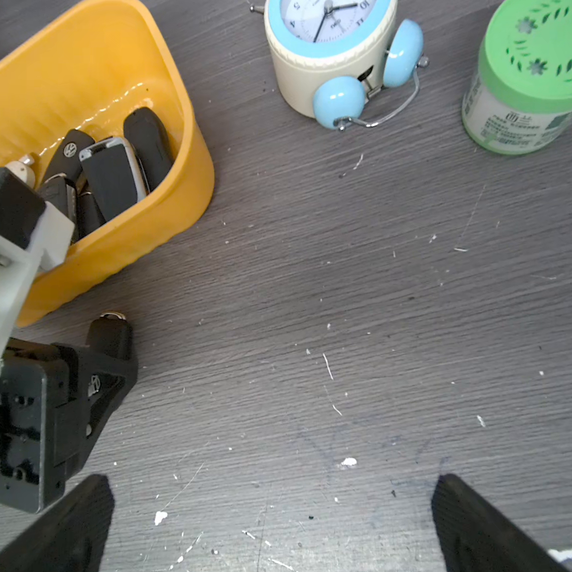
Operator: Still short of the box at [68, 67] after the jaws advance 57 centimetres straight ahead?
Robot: no
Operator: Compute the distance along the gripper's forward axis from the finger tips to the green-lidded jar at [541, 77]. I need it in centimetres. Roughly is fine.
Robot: It's 13 centimetres.
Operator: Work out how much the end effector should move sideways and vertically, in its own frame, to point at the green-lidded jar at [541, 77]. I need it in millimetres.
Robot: You'd move 128 millimetres to the right and 106 millimetres up.
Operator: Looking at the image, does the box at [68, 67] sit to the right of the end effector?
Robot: no
